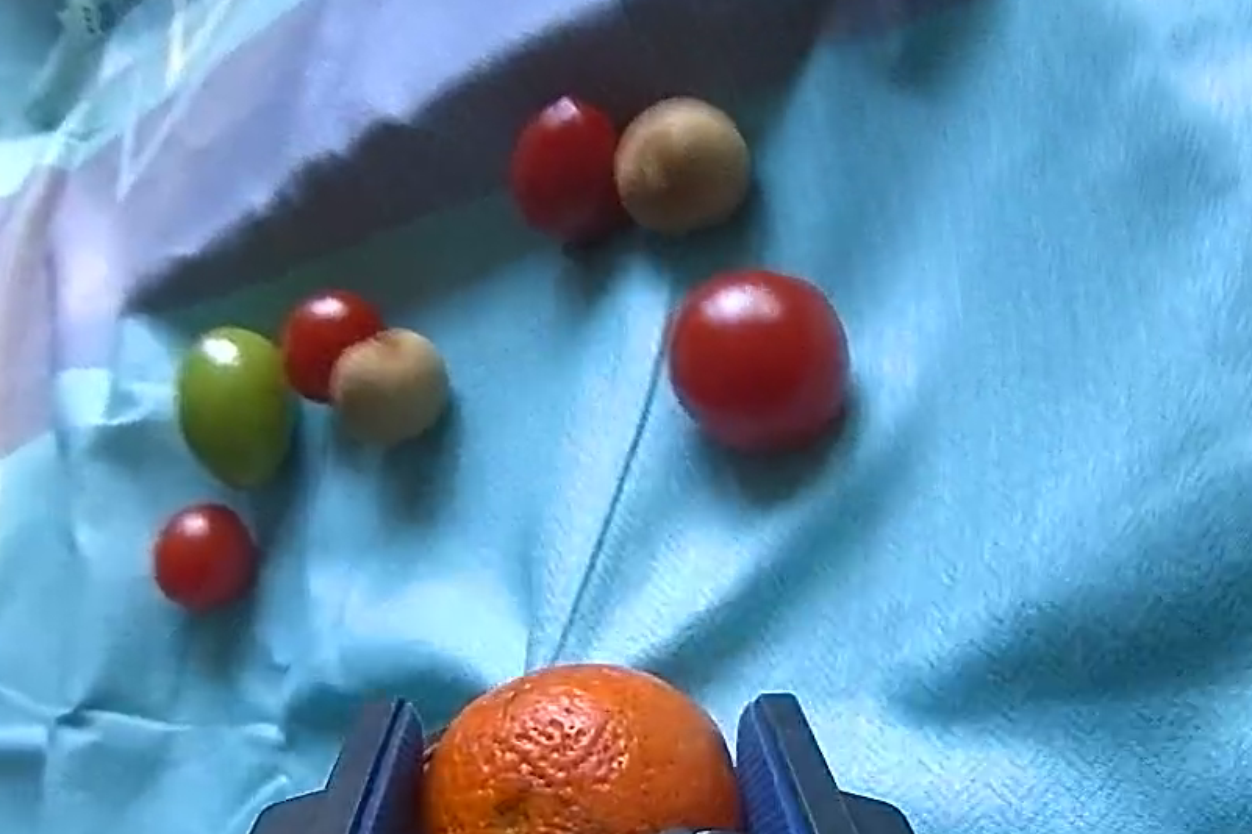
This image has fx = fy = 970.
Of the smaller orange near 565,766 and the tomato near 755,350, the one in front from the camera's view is the smaller orange.
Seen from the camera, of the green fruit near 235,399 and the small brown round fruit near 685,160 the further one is the green fruit.
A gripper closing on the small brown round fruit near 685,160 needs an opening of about 1.1 in.
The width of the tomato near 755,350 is 1.2 in.
